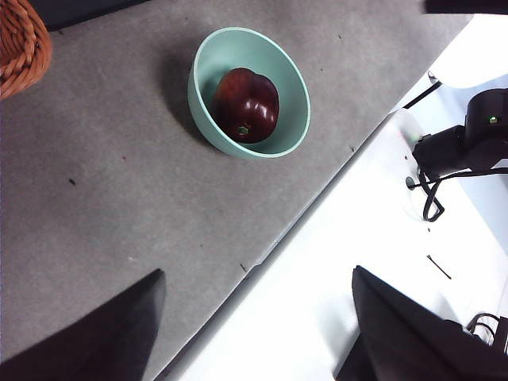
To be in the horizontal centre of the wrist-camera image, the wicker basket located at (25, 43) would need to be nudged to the right.
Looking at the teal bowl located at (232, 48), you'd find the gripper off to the right in this shot.
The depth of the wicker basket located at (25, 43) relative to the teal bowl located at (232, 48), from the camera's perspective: closer.
